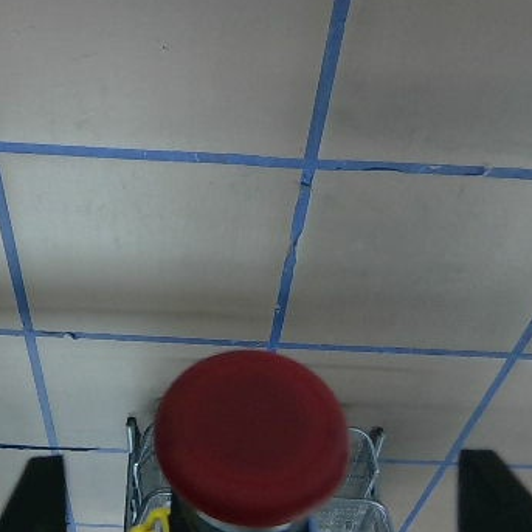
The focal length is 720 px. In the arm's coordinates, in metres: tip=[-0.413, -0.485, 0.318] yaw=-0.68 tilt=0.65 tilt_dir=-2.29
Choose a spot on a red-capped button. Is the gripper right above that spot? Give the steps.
Red-capped button: at (250, 424)
Where the gripper would land: (257, 474)
Error right in the image: about -0.002 m
Error up in the image: about 0.019 m
Image right, in the arm's axes = (cos(yaw), sin(yaw)) = (cos(-0.68), sin(-0.68)) = (0.778, -0.629)
Image up, in the arm's axes = (-sin(yaw), cos(yaw)) = (0.629, 0.778)
Move = error right * image right + error up * image up = -0.002 * (0.778, -0.629) + 0.019 * (0.629, 0.778) = (0.010, 0.016) m
New position = tip + move = (-0.413, -0.485) + (0.010, 0.016) = (-0.403, -0.469) m
Distance to move = sqrt(0.010^2 + 0.016^2) = 0.019 m
Lined up (within 0.02 m)? 0.019 < 0.02, so yes
